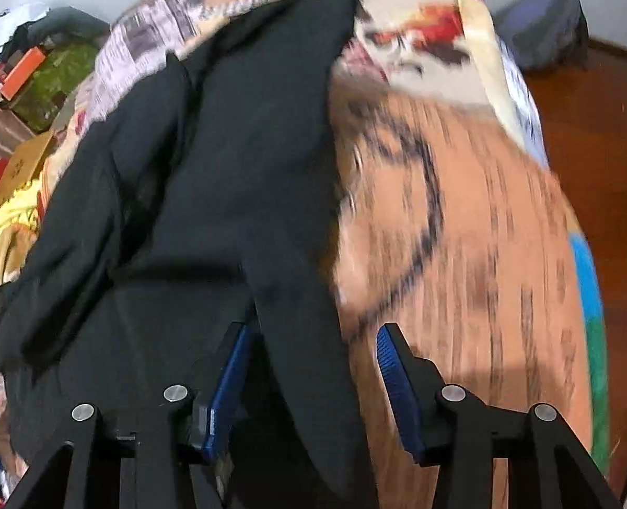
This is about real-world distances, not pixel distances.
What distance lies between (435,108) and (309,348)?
21.2 centimetres

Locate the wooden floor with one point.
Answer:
[608, 142]

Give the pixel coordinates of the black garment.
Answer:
(216,168)

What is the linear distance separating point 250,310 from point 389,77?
29.9cm

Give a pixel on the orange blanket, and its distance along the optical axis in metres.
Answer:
(451,247), 0.164 metres

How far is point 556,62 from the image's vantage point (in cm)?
79.1

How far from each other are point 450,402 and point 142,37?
706 mm

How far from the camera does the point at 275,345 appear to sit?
129mm

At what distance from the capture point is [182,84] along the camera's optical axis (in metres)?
0.217

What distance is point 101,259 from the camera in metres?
0.175

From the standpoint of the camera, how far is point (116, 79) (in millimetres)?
451

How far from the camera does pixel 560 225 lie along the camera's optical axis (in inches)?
6.67

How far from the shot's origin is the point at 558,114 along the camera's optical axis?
31.20 inches

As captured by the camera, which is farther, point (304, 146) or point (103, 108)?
point (103, 108)

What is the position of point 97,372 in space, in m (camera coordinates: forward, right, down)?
(0.150, -0.127, 0.070)

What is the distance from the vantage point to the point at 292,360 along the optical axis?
0.126 meters

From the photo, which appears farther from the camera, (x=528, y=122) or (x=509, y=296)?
(x=528, y=122)

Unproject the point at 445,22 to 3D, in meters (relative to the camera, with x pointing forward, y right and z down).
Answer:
(0.356, 0.196, -0.342)

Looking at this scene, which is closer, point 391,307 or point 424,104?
point 391,307

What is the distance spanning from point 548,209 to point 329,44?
0.184 m
